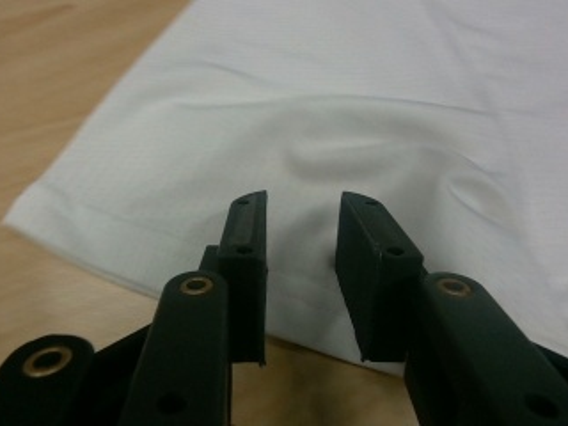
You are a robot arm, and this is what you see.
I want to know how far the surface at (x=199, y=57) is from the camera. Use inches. 6.2
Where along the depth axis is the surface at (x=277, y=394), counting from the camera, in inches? 4.3
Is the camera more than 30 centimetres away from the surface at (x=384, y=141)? Nope.
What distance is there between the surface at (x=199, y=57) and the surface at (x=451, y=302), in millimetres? 135
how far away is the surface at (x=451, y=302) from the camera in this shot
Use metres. 0.068
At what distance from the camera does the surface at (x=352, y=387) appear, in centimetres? 10.5
